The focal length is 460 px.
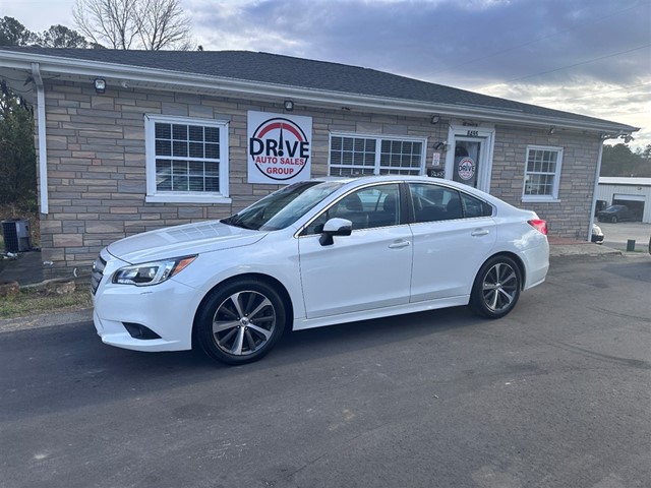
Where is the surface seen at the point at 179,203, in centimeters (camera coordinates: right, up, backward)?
(-253, 70, -804)

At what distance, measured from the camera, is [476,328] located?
16.8 ft

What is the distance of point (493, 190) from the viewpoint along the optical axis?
11.0 m

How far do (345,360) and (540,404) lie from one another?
1.62m

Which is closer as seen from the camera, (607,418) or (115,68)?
(607,418)

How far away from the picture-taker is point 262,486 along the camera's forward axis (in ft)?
8.25

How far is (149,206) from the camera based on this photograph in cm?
781

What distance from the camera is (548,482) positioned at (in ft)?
8.43

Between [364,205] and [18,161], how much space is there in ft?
46.8

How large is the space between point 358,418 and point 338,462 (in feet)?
1.71

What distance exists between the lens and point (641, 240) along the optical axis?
102ft

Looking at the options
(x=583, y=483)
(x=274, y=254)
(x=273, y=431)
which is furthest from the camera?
(x=274, y=254)

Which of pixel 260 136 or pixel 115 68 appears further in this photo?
pixel 260 136

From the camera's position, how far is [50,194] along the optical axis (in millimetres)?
7125

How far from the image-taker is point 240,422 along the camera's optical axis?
3.17 m

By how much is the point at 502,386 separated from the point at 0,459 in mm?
3487

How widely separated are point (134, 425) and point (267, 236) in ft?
6.02

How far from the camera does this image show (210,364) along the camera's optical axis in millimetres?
4129

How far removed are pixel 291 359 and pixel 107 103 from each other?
5.44 metres

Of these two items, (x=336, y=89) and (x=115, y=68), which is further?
(x=336, y=89)

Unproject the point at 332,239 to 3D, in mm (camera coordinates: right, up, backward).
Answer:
(61, 43, -4316)

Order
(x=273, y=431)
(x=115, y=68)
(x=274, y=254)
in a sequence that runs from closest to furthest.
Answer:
(x=273, y=431), (x=274, y=254), (x=115, y=68)

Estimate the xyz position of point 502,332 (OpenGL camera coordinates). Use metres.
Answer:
(1.92, -0.96, -5.01)
